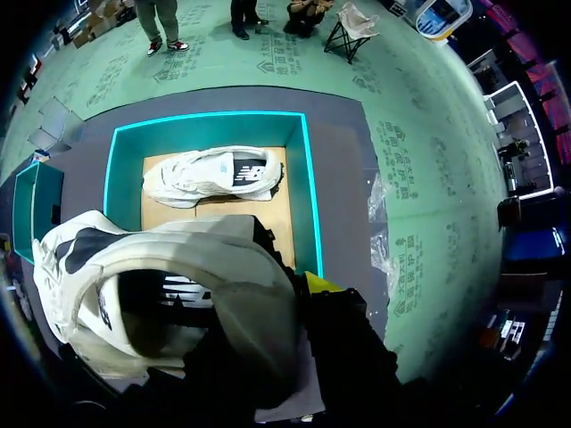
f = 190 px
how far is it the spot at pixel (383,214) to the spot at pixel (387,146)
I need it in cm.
Roughly 66 centimetres

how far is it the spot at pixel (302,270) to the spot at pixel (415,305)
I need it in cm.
Roughly 186 centimetres

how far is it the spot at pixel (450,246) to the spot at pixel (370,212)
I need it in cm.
Roughly 140 centimetres

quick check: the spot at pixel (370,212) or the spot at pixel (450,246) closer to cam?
The spot at pixel (370,212)

